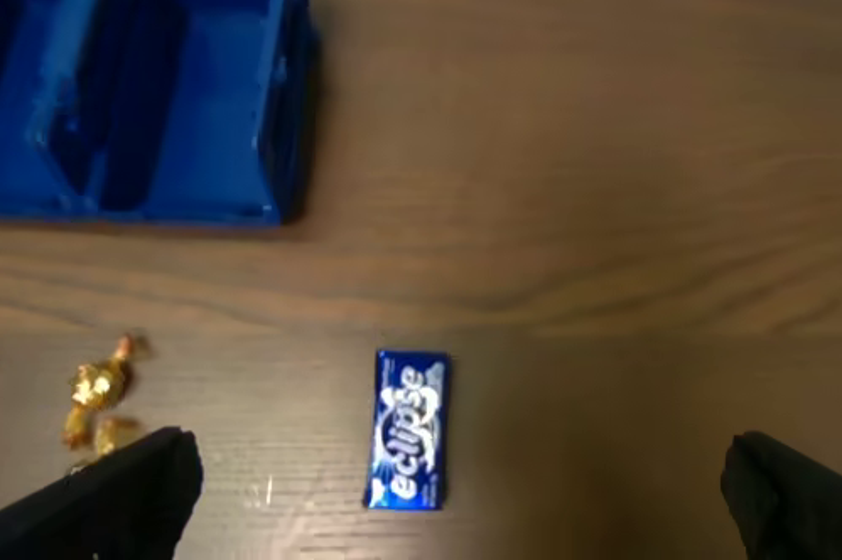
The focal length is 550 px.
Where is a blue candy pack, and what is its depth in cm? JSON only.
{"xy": [405, 476], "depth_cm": 26.6}
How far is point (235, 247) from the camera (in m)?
0.314
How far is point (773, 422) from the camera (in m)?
0.309
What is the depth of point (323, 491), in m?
0.280
